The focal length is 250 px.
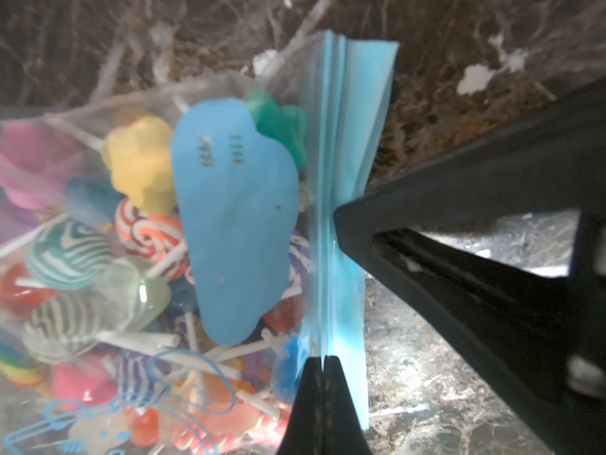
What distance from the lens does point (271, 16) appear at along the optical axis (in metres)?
0.073

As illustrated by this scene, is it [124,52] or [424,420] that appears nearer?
[124,52]

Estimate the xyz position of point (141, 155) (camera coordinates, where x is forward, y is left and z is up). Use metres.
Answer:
(0.070, 0.042, 0.018)

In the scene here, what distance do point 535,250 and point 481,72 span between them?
0.213 feet

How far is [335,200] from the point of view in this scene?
86mm

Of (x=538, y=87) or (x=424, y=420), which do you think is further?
(x=424, y=420)

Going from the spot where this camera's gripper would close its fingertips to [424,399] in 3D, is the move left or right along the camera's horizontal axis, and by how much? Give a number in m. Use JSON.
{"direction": "right", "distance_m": 0.053}

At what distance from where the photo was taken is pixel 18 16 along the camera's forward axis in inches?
3.10

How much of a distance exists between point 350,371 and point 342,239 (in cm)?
6.2

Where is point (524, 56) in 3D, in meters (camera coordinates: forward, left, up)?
(0.071, -0.066, 0.048)

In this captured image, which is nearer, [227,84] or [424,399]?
[227,84]

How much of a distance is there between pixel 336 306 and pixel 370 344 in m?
0.030

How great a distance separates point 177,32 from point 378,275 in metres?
0.089

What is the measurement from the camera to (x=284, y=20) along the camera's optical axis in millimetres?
74

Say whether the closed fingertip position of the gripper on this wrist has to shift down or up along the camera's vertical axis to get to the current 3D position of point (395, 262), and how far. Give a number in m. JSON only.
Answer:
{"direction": "up", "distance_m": 0.041}

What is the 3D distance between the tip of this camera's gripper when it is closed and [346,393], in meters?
0.022

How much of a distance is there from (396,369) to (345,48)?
12.2 centimetres

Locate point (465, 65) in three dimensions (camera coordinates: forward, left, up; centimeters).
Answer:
(7.3, -4.9, 4.6)

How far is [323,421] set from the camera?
2.62 inches

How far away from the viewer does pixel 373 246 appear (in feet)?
0.240

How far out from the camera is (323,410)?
0.229ft

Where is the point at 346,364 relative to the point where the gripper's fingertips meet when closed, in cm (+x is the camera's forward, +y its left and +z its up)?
(1.3, -1.2, -0.4)

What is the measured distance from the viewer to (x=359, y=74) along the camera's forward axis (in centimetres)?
7.5

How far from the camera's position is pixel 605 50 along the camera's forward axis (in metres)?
0.069

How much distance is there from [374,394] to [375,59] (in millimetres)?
132
